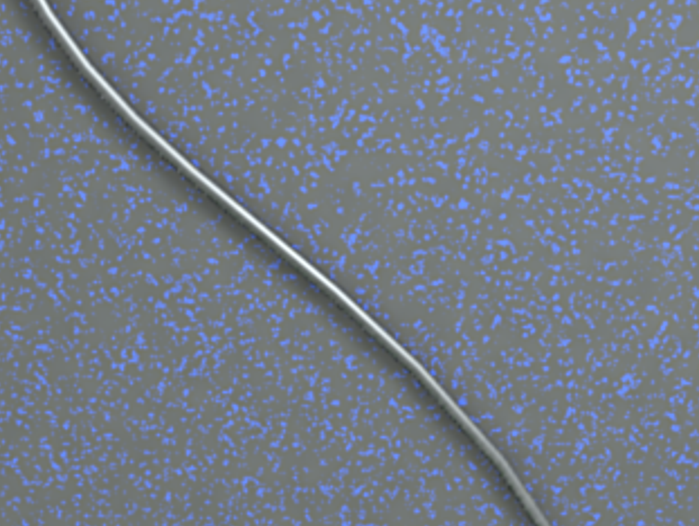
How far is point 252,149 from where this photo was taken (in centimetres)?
21.9

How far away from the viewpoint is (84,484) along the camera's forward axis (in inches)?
9.79

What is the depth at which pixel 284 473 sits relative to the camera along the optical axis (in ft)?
0.815

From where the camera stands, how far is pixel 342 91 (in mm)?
215

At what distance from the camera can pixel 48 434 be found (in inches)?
9.58

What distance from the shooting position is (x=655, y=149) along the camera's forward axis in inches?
8.70
